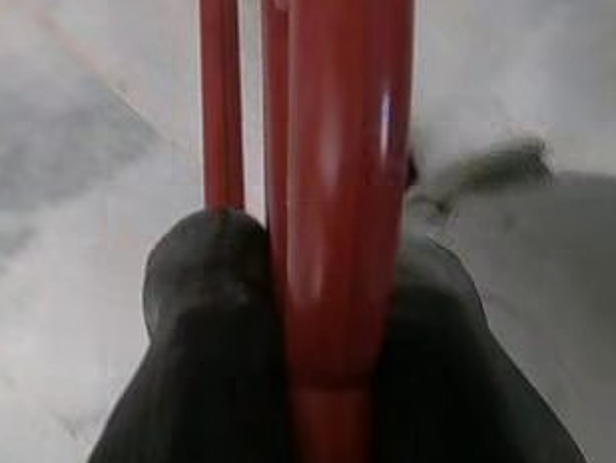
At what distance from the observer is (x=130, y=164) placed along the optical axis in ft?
2.039

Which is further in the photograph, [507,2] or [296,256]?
[507,2]

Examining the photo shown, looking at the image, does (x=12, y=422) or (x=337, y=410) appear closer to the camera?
(x=337, y=410)

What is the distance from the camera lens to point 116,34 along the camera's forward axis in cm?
60.4

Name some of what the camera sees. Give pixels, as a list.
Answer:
- red hanger (341, 98)

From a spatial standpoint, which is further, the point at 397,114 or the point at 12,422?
the point at 12,422

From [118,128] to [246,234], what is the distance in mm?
561

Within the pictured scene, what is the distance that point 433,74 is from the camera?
0.601 metres

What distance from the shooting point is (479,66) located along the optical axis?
0.598 meters

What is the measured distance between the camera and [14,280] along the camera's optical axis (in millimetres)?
644

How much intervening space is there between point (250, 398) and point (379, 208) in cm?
1.7

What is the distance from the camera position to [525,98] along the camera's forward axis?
60.1 centimetres

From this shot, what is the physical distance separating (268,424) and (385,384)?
0.033 feet

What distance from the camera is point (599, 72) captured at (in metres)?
0.596

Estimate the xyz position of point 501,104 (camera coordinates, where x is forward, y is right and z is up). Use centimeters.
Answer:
(60.2, 14.2, 9.3)

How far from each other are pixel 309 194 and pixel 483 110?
56.5 centimetres

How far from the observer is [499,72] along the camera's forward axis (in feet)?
1.964

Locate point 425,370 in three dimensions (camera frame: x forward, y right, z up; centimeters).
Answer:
(6.4, 0.9, -1.1)
